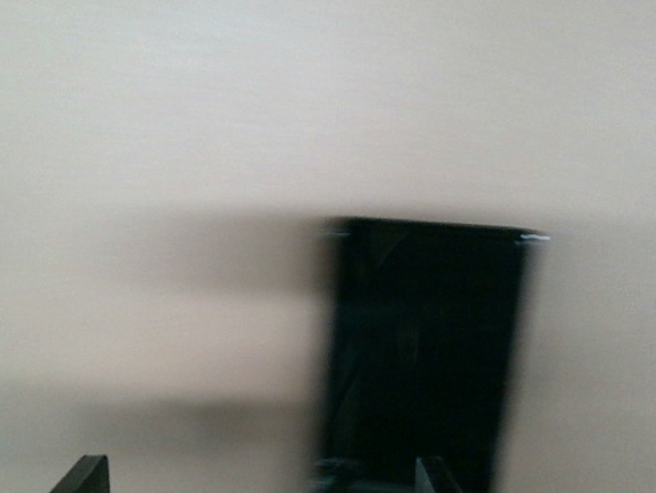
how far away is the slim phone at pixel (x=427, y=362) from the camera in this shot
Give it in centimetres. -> 18.5 cm
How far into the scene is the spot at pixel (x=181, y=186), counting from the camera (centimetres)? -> 17.8 cm
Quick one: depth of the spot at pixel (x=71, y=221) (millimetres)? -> 179 mm
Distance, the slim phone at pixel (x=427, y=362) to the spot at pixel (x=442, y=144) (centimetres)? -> 7.6 cm
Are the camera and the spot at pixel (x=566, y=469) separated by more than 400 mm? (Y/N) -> N
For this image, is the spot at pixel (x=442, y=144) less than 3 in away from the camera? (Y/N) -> N
